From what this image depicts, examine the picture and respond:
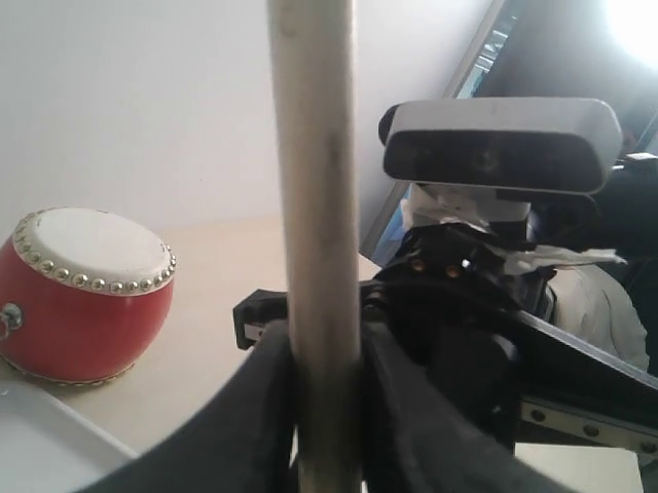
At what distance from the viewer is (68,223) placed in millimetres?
446

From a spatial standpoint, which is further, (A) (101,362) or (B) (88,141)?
(B) (88,141)

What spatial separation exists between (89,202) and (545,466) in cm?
64.4

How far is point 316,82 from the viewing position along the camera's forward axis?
76mm

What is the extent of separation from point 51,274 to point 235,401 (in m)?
0.371

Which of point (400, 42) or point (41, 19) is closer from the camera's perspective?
point (41, 19)

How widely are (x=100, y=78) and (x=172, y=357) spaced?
11.80 inches

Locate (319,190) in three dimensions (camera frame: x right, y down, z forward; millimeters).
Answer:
(-1, -5, 81)

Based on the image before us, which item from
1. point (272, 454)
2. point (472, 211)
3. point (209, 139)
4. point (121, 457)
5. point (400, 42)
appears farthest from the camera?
point (400, 42)

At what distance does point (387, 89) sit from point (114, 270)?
0.728m

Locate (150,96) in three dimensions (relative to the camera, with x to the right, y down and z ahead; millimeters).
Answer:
(-207, -149, 592)

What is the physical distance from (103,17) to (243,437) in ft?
1.760

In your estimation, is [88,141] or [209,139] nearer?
[88,141]

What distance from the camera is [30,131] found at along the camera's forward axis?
1.663 ft

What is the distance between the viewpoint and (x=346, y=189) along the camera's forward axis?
0.272 ft

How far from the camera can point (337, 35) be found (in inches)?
2.94

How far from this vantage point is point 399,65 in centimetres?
99.1

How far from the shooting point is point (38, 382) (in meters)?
0.422

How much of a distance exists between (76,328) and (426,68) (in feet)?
2.948

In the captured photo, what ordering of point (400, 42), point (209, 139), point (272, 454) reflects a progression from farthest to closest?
point (400, 42) → point (209, 139) → point (272, 454)

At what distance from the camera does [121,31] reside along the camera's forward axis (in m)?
0.526

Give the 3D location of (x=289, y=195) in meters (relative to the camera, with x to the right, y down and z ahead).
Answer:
(-0.006, -0.005, 0.083)

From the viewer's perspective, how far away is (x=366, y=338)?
105 mm
